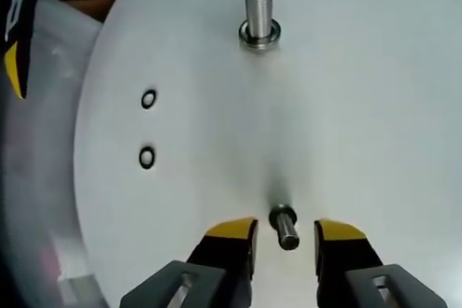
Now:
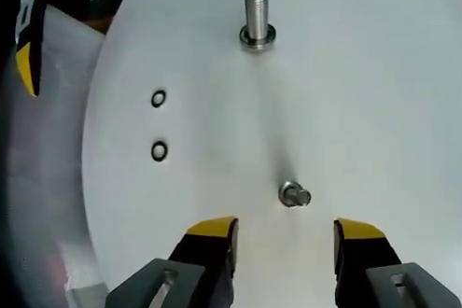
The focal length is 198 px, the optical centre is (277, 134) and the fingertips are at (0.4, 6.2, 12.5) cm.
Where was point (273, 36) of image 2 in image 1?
[278, 35]
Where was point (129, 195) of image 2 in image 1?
[118, 200]
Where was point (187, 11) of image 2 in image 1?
[185, 2]
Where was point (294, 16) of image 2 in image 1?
[303, 11]
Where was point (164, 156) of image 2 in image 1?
[151, 163]
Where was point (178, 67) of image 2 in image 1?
[172, 64]
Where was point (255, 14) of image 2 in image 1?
[256, 9]
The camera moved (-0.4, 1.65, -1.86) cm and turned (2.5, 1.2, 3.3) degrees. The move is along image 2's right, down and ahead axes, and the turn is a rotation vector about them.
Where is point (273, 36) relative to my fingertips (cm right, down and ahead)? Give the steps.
In image 1: (278, 35)
Lens distortion: small
With the camera's turn undone = (278, 35) rotated by (-2.5, -1.2, -3.3) degrees = (269, 46)
Shift in y = 46 - 36 = 10 px
Pixels from centre = 46 - 134 = -88 px
Depth = (focal length · move down - pixels from centre · move ahead) / shift = (198 · 1.65 - (-88) · (-1.86)) / 10 = (326.7 - 163.68) / 10 = 163.02 / 10 = 16.3 cm
Right of the camera ≈ -0.4 cm
Down from the camera ≈ -8.8 cm
From the fingertips = (right, down, depth) - fingertips = (-0.4, -8.8, 16.3) - (0.4, 6.2, 12.5) = (-0.8, -15.0, 3.8) cm
Between the fingers? no
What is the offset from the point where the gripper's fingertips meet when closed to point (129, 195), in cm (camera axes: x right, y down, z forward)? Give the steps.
In image 1: (118, 200)
Lens distortion: too large to triangulate
Estimated depth ≈ 14.0 cm
Right of the camera ≈ -13.9 cm
Down from the camera ≈ 5.7 cm
From the fingertips = (right, down, depth) - fingertips = (-13.9, 5.7, 14.0) - (0.4, 6.2, 12.5) = (-14.3, -0.5, 1.5) cm
Between the fingers? no
